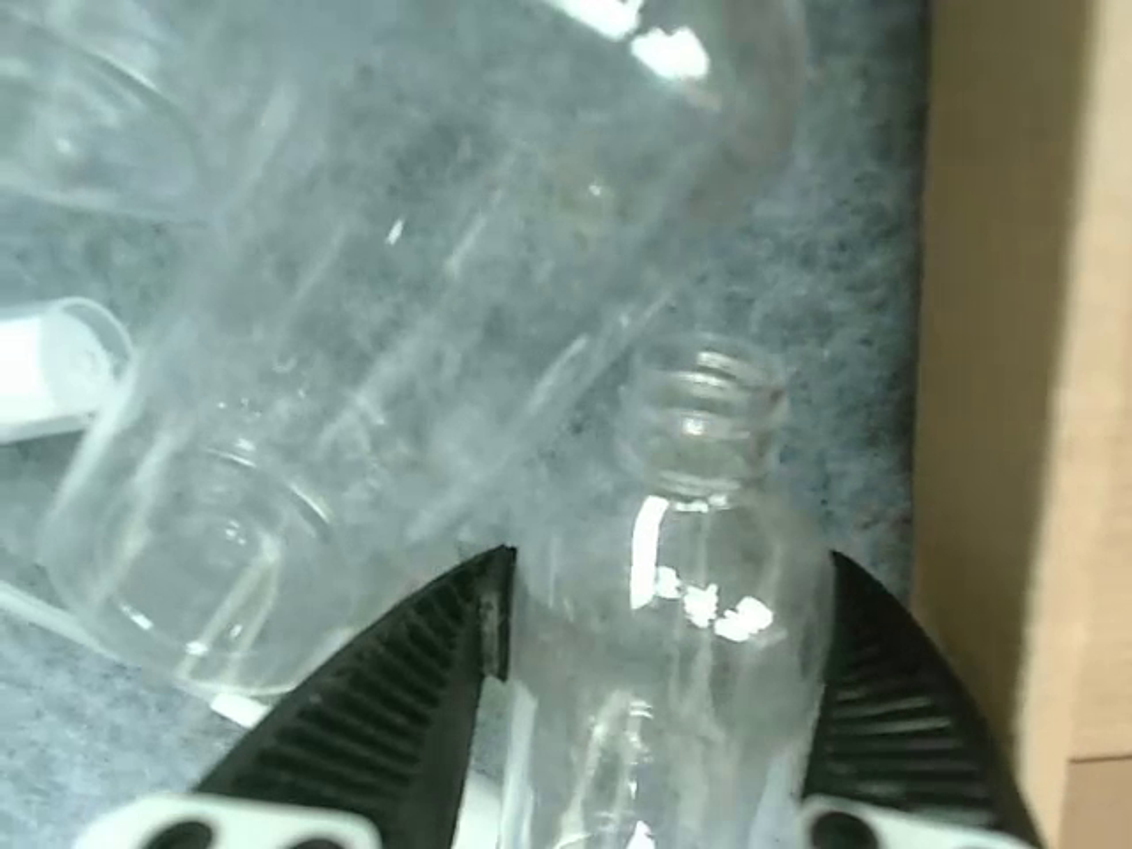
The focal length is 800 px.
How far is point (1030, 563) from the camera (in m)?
0.078
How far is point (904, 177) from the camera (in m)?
0.100
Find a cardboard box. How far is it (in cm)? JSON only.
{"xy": [1023, 420], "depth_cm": 7.7}
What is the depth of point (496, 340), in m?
0.113
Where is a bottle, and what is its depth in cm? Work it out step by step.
Position in the image: (674, 596)
Endpoints: (518, 586), (832, 602)
Size in pixels = sqrt((832 - 518)**2 + (602 - 586)**2) = 314 px
Physical size ~ 4.3 cm
Distance = focal length * physical size / size in pixels = 800 * 4.3 / 314 = 11.0 cm
